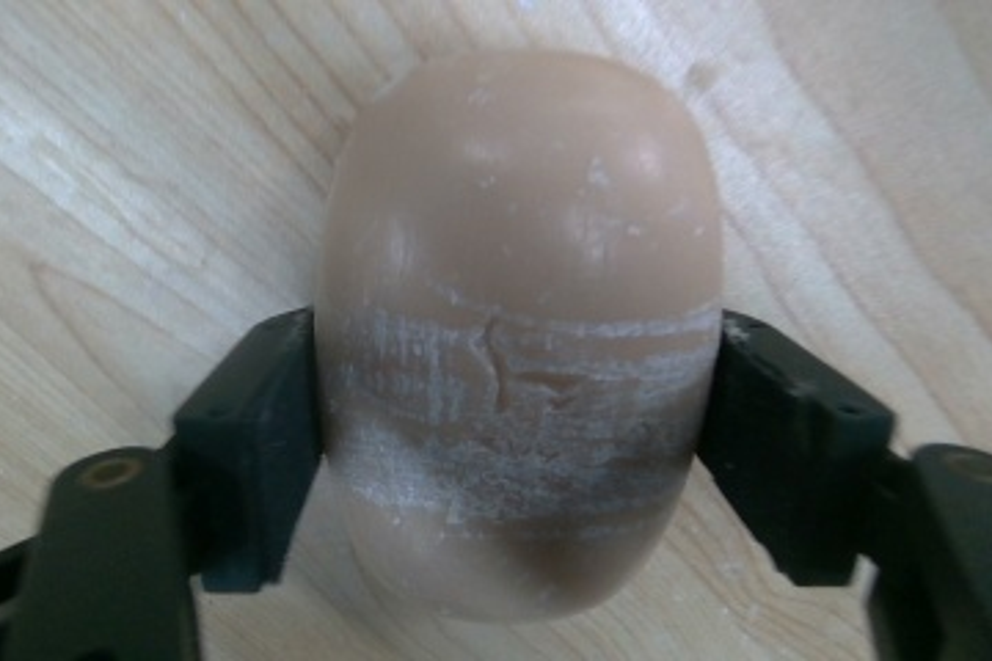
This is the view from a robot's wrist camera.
Query: Could you estimate how far the tan soap bar is from the camera?
a: 100 millimetres b: 142 millimetres c: 70 millimetres
Result: c: 70 millimetres
Query: Along its longest axis, how long is the tan soap bar?
a: 76 millimetres b: 277 millimetres c: 40 millimetres d: 145 millimetres
Result: a: 76 millimetres
Query: narrower than 30 millimetres, the tan soap bar?
a: No b: Yes
Result: a: No
